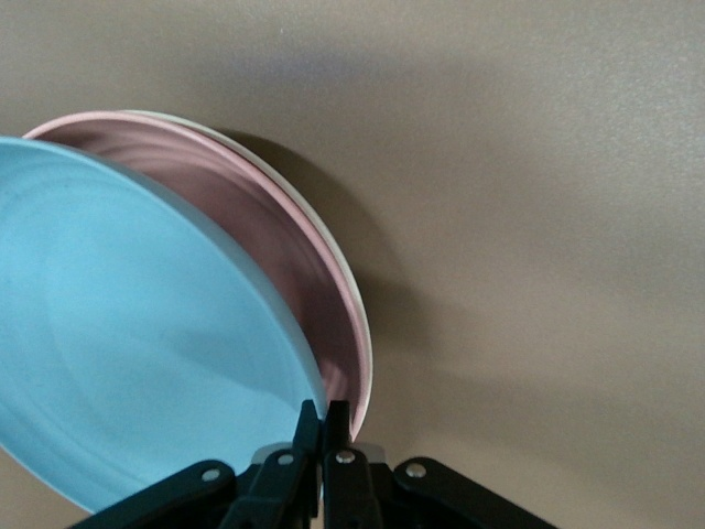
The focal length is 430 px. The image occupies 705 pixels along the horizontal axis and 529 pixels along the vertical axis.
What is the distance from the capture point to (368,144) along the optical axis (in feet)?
0.543

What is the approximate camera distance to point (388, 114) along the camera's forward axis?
0.160m

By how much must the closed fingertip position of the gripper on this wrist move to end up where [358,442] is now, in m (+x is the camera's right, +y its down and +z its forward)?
(0.013, 0.027, 0.044)

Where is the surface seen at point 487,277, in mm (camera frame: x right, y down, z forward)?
(53, 4, 171)

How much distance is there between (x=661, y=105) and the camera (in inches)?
5.33

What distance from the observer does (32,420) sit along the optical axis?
0.203 meters

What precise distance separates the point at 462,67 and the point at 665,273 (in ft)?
0.340

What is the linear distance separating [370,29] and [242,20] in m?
0.051

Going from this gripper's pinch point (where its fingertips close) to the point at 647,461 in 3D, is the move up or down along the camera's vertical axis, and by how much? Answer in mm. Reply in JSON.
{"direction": "down", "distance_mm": 23}

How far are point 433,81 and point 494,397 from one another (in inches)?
5.27

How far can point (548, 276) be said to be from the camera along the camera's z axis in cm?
16.4

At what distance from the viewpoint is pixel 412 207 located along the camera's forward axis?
0.556 ft

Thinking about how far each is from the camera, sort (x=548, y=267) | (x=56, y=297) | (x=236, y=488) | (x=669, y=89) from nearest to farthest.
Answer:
1. (x=236, y=488)
2. (x=669, y=89)
3. (x=548, y=267)
4. (x=56, y=297)

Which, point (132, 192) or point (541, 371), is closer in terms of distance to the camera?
point (132, 192)

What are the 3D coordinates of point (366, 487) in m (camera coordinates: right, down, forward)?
(0.003, 0.051, 0.099)

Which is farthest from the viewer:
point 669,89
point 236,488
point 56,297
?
point 56,297

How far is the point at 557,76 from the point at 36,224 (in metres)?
0.200

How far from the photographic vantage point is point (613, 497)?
0.621 feet

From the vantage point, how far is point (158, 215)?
0.149 meters

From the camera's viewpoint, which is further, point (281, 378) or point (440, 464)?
point (281, 378)

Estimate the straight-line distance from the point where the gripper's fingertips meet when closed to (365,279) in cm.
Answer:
6.0

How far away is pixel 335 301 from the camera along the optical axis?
0.568 ft

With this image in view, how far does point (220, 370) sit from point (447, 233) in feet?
0.361

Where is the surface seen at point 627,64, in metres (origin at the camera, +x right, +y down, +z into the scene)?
(0.087, -0.064, 0.134)

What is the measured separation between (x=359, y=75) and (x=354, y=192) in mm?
44

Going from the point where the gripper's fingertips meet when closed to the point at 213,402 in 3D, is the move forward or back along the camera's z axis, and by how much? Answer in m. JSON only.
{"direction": "forward", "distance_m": 0.024}

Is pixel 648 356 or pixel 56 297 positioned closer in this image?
pixel 648 356
